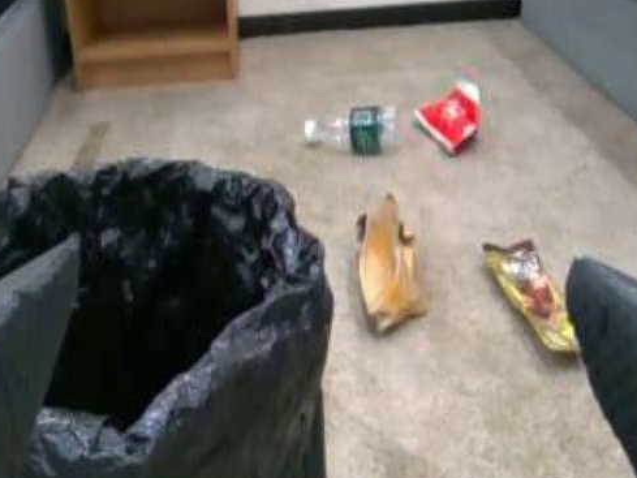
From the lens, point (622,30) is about 133.9 centimeters away.
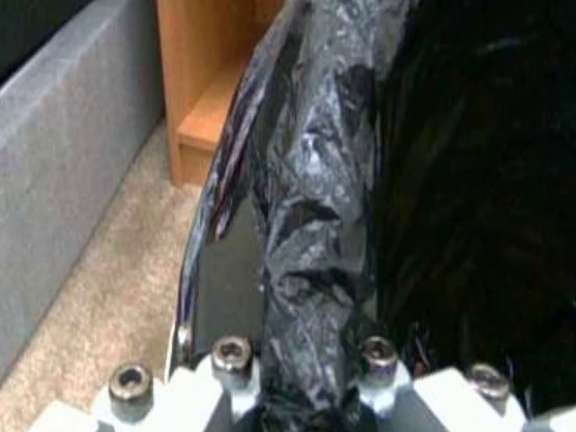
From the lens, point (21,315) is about 50.2 centimeters away.
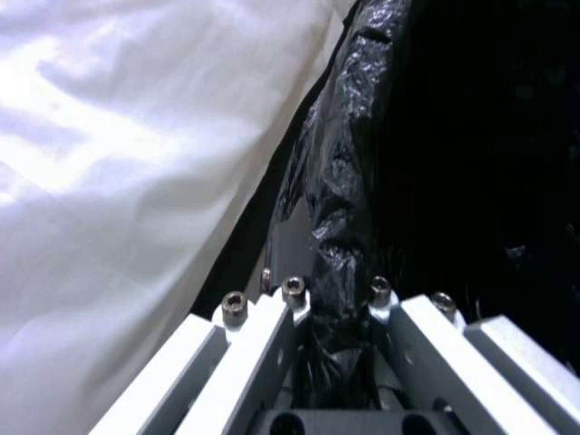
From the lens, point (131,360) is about 23.6 centimeters away.
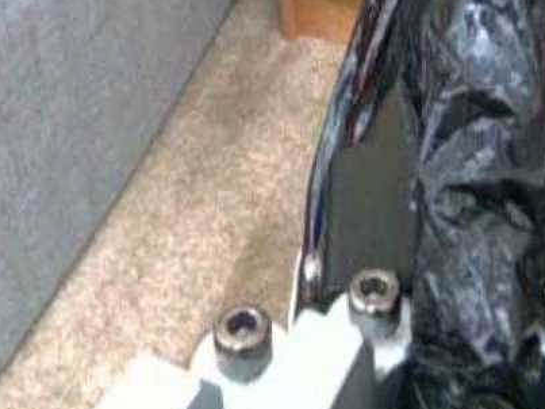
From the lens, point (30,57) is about 48.6 centimeters away.
